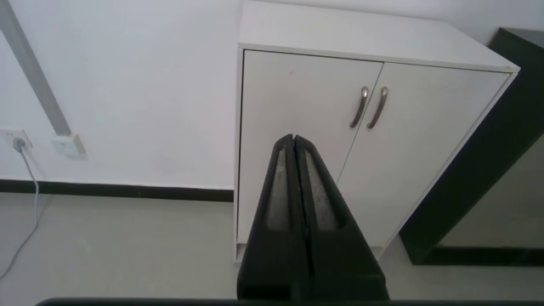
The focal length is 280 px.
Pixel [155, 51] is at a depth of 523 mm.
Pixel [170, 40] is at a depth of 511 mm.
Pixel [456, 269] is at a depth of 744 mm.
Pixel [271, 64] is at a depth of 331 mm.
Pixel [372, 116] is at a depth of 397 mm.
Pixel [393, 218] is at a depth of 584 mm.
